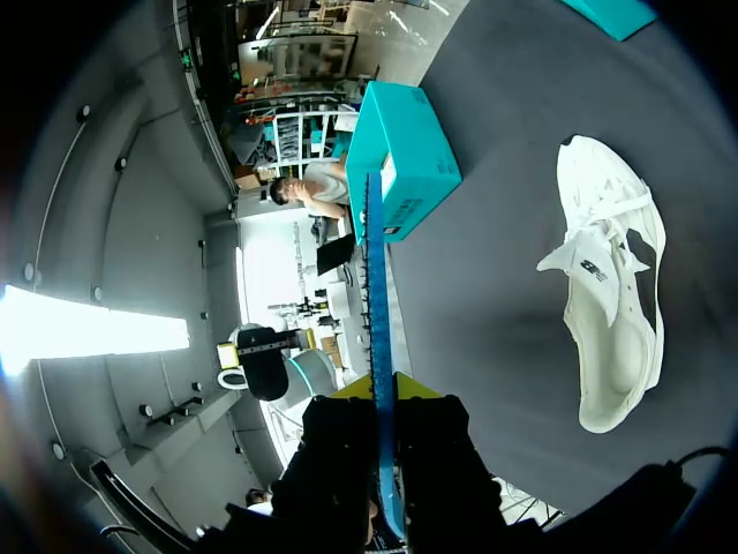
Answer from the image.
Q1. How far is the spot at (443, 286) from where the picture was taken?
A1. It's 56.1 cm away.

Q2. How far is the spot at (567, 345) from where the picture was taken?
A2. It's 25.5 cm away.

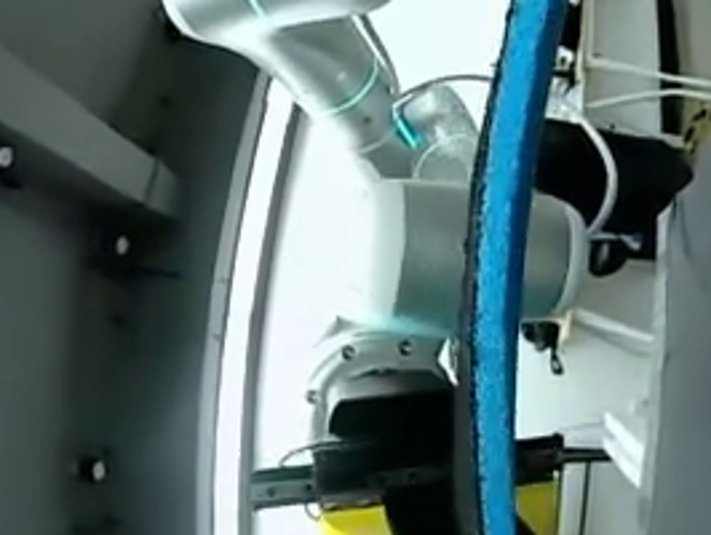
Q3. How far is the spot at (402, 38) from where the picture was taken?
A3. It's 368.7 cm away.

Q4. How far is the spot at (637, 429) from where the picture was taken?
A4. It's 233.2 cm away.

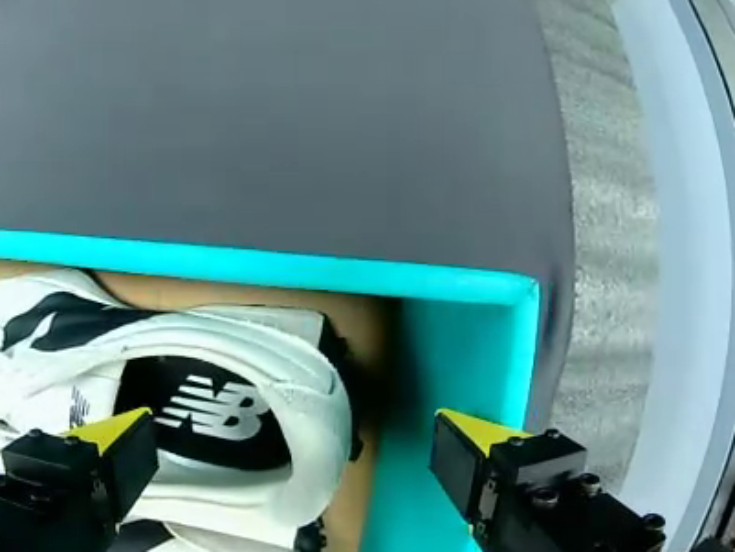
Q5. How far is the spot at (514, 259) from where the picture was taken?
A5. It's 25.3 cm away.

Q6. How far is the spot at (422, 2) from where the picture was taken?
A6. It's 25.3 cm away.

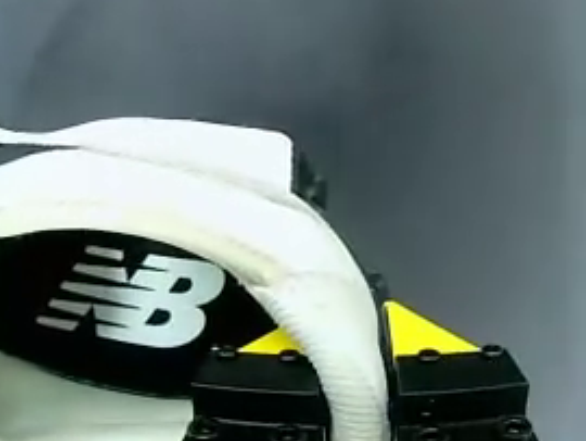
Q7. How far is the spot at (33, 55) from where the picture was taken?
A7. It's 27.4 cm away.

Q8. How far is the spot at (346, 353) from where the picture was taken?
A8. It's 8.9 cm away.

